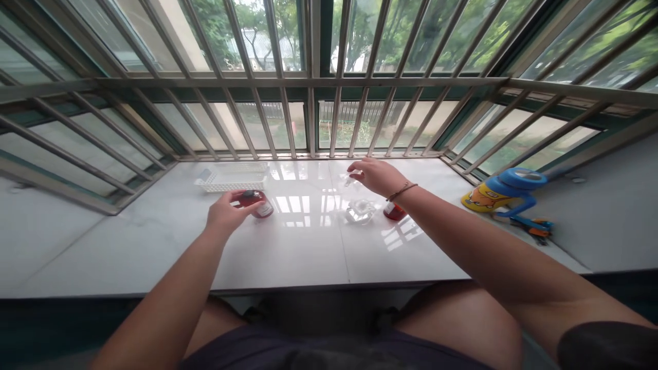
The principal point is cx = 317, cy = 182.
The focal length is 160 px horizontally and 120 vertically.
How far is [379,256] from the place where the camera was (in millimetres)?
439

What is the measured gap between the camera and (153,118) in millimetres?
652

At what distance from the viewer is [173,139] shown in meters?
0.747

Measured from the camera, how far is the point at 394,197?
31.0 centimetres

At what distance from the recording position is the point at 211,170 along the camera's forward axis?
686mm

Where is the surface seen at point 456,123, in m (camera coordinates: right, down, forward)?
(0.645, -0.367, 0.739)

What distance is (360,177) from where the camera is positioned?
1.319 ft

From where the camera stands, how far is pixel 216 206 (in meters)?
0.376

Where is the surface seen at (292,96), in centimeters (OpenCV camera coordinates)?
(-10.3, -44.6, 61.9)

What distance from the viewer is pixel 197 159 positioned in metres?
0.825

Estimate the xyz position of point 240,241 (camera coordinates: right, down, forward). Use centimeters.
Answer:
(-24.0, 23.7, 48.8)

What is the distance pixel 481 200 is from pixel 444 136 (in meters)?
0.473

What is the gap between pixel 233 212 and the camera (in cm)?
38.2
